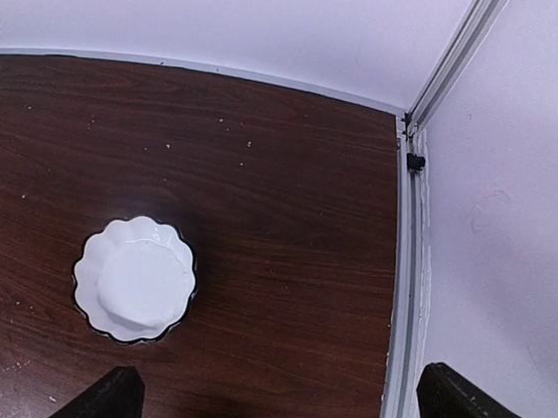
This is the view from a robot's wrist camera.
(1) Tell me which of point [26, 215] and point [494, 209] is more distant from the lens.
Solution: point [26, 215]
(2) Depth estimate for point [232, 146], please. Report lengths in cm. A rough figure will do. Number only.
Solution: 46
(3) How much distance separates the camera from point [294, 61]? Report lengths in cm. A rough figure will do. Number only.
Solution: 52
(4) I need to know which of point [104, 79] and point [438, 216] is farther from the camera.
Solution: point [104, 79]
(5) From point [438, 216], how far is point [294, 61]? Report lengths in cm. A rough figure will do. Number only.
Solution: 32
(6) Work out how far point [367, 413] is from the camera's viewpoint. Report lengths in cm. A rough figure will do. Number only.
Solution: 33
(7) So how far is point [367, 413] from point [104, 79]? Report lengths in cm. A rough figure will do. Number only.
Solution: 62
